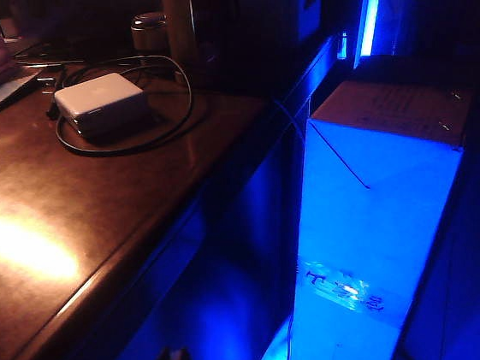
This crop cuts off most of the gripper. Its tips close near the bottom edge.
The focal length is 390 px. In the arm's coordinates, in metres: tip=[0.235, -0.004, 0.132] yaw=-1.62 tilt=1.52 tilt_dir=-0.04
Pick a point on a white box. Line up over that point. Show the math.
White box: pixel (99, 102)
Going straight down, the gripper lands: below the picture
Gap right in the picture ~ -0.118 m
Gap up in the picture ~ 0.331 m
Picture right, in the arm's axes = (cos(yaw), sin(yaw)) = (cos(-1.62), sin(-1.62)) = (-0.049, -0.999)
Picture up, in the arm's axes = (-sin(yaw), cos(yaw)) = (0.999, -0.049)
Move = gap right * picture right + gap up * picture up = -0.118 * (-0.049, -0.999) + 0.331 * (0.999, -0.049) = (0.336, 0.102) m
New position = tip + move = (0.235, -0.004) + (0.336, 0.102) = (0.571, 0.098) m
Length of the move = sqrt(0.336**2 + 0.102**2) = 0.351 m
Lined up before moving (within 0.02 m)? 0.351 >= 0.02, so no
